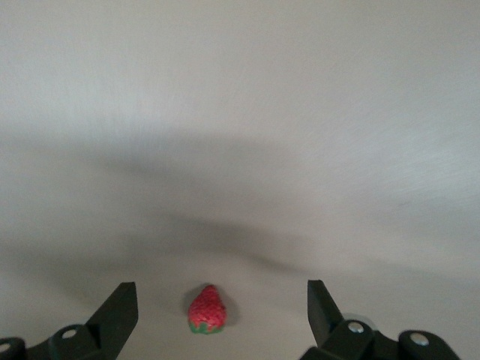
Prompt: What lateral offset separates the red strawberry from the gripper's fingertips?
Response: left: 1.7 centimetres

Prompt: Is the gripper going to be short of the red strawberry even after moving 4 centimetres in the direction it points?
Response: yes

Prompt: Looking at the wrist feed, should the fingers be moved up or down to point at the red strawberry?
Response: down

